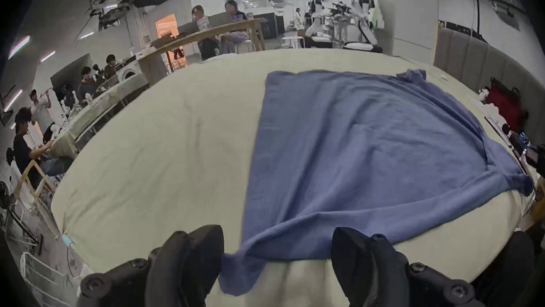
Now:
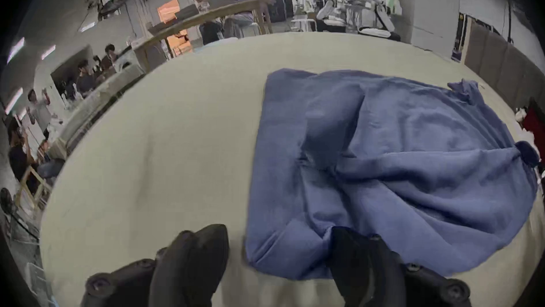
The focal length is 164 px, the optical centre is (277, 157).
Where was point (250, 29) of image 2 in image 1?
[244, 46]
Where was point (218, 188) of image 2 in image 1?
[247, 114]
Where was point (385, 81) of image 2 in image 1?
[337, 73]
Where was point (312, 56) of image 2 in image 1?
[295, 65]
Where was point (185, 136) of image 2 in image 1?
[221, 102]
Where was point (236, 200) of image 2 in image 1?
[257, 115]
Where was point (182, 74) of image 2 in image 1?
[200, 77]
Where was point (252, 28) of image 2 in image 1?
[246, 44]
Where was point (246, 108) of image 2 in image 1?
[257, 89]
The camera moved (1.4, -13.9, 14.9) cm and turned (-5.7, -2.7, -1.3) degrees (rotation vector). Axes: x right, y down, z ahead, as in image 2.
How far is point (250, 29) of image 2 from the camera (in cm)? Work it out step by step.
Same point in image 1: (244, 46)
Lens distortion: too large to triangulate
Depth by eye ≈ 193.4 cm
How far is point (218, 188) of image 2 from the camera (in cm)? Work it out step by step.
Same point in image 1: (247, 114)
Lens distortion: small
With the camera's turn undone = (247, 114) rotated by (5.7, 2.7, 1.3) degrees = (255, 96)
Disparity in y = 96 - 188 = -92 px
Pixels from centre = 96 - 157 = -61 px
Depth = (focal length * move down - pixels from centre * move ahead) / disparity = (164 * (-13.9) - (-61) * 14.9) / (-92) = (-2279.6 - (-908.9)) / (-92) = -1370.7 / (-92) = 14.9 cm
